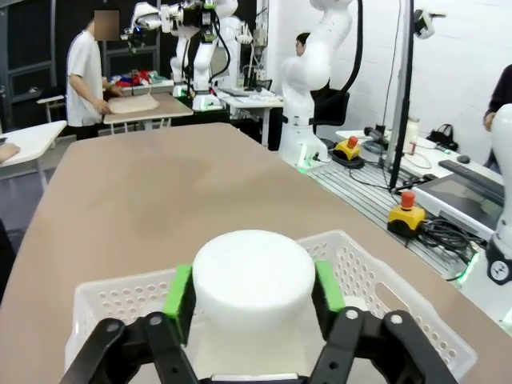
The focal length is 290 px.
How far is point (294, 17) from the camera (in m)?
3.80
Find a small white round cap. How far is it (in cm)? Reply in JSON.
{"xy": [253, 275], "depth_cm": 11.3}
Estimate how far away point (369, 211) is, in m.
0.80
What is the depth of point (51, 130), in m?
1.05
